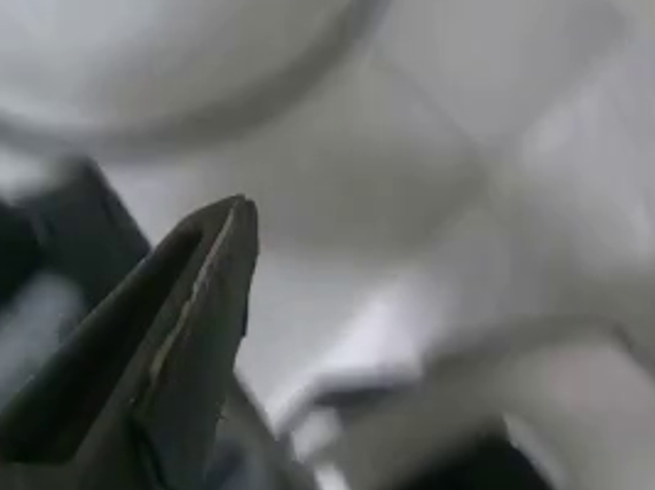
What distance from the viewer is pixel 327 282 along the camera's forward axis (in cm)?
94.1

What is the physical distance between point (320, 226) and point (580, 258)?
0.278m

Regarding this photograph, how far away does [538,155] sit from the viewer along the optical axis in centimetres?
88.9

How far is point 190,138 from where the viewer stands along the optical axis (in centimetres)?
75.8

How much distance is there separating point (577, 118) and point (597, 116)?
0.023 m

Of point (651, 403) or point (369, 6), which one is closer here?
point (651, 403)

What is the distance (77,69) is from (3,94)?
0.055 meters

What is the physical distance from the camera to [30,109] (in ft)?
2.270

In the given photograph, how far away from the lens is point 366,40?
75.4 cm

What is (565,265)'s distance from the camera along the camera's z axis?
0.819 metres

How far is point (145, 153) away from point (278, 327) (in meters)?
0.286

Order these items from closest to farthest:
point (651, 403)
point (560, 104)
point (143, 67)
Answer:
point (651, 403) < point (143, 67) < point (560, 104)

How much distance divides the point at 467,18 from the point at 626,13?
0.196m

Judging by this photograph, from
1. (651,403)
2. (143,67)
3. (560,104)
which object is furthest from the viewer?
(560,104)

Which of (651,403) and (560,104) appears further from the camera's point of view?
(560,104)

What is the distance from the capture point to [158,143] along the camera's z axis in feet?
2.463

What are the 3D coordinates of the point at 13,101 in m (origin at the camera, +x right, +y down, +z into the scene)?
(-0.233, -0.111, 0.683)

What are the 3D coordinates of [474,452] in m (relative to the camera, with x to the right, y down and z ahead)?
(0.096, 0.135, 0.518)

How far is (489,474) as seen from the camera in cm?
50.5

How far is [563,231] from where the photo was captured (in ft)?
2.740

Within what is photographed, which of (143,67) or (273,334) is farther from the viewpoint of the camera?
(273,334)

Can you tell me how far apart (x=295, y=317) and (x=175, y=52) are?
360 mm

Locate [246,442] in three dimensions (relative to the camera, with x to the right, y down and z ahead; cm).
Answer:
(-3.6, 9.3, 39.9)
